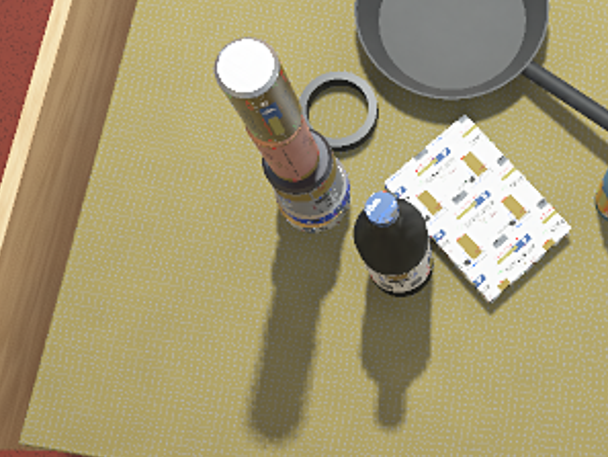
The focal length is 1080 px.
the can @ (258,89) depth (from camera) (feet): 3
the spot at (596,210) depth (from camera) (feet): 4
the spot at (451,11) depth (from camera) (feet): 4
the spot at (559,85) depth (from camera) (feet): 4
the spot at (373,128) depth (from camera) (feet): 4
